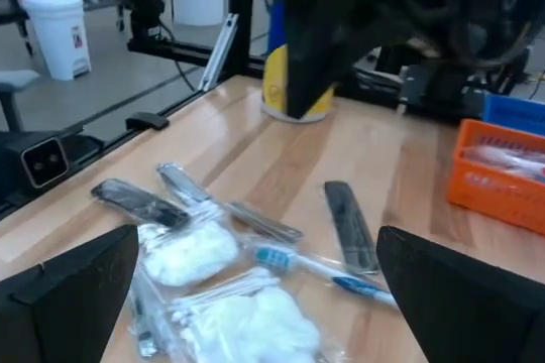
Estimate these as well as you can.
<question>Keeping the toothbrush @ (x=276, y=256) where it is, which way must the orange basket @ (x=509, y=197) be moved to reach it, right or left?</question>
<answer>Left.</answer>
<question>On the screen, which way vertically is the toothbrush @ (x=276, y=256) from the orange basket @ (x=509, y=197)? Up or down?</question>
<answer>Down.</answer>
